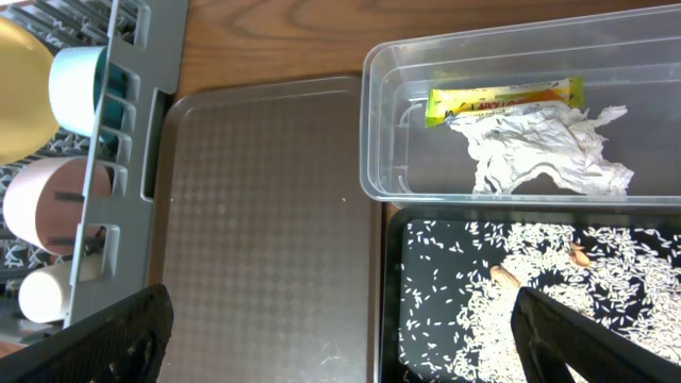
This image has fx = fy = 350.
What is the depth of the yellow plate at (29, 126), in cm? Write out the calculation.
Real size ≈ 15.2 cm
Edges: (29, 33), (29, 153)
Size in pixels = 153 − 33 = 120 px
Depth = focal length × real size / size in pixels = 350 × 15.2 / 120 = 44.3 cm
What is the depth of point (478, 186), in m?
0.33
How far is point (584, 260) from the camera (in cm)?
30.3
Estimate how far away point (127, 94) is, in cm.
42.0
